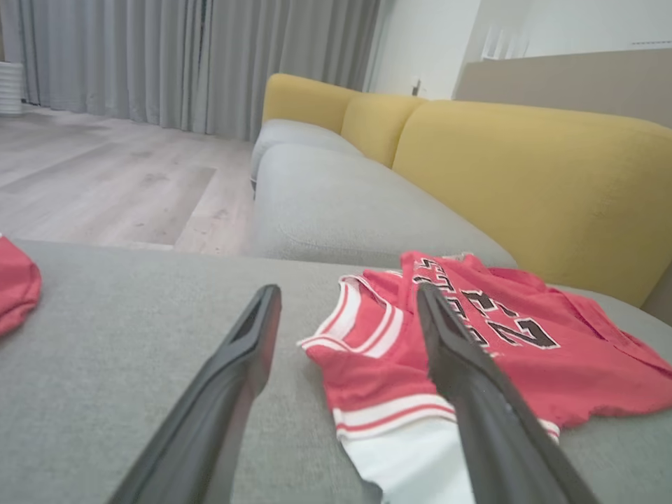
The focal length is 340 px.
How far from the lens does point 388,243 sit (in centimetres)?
65.3

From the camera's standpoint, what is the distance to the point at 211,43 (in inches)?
122.13

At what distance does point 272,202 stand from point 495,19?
162.9cm

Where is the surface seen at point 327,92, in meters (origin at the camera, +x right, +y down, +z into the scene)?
(-0.062, -1.202, 2.619)

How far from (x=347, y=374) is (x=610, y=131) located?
0.772 m

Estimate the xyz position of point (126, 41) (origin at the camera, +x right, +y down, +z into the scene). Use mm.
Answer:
(-1796, -1808, 2986)

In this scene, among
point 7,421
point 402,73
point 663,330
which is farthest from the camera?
point 402,73

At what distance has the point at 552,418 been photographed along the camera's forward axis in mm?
224

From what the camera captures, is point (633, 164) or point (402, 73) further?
point (402, 73)

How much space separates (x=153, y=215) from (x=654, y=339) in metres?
1.524

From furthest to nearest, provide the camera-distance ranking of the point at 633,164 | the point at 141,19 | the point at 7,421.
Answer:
the point at 141,19 > the point at 633,164 > the point at 7,421

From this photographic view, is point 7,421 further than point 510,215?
No

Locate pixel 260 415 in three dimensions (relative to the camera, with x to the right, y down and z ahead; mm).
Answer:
(-45, 99, 203)

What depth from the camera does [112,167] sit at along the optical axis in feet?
6.057

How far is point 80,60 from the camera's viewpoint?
2.975m

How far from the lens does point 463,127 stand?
1127 mm

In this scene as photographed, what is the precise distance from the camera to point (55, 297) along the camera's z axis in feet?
0.888

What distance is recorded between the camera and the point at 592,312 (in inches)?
15.40

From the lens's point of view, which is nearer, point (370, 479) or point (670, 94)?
point (370, 479)

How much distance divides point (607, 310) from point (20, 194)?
1845mm

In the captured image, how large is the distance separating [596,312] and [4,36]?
3991 millimetres

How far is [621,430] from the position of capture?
0.247 metres

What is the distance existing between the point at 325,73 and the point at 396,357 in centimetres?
361.1
